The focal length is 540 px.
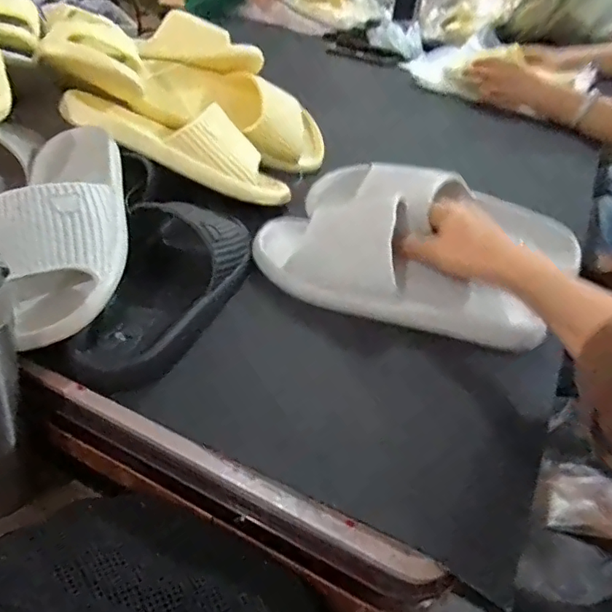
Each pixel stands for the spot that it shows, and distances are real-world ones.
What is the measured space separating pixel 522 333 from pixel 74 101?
0.518 m

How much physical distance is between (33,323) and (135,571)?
0.669 ft

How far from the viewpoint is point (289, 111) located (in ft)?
2.428

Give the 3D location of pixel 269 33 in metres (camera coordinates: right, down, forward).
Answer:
(-0.109, -0.783, 1.618)

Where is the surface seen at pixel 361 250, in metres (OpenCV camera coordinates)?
(0.054, -0.053, 0.539)

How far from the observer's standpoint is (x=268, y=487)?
35.4cm

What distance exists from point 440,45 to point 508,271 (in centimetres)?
115.2

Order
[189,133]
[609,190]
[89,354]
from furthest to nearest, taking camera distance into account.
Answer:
[609,190]
[189,133]
[89,354]

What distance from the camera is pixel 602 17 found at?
1667mm

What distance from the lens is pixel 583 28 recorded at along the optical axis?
1.665 m

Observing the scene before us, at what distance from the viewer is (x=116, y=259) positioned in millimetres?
447

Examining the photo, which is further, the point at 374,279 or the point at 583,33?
the point at 583,33

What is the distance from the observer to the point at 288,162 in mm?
735

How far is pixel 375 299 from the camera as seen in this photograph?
1.670ft

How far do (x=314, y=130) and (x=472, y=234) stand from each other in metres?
0.364

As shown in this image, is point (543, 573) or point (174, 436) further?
point (543, 573)

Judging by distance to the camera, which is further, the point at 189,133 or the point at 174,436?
the point at 189,133

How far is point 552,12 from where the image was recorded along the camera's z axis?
160.4 centimetres

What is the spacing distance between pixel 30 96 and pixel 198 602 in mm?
589

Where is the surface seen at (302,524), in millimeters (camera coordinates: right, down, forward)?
(-2, 141, 341)

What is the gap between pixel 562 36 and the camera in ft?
5.517

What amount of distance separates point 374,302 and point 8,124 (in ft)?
1.451

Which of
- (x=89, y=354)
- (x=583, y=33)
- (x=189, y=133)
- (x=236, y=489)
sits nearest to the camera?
(x=236, y=489)
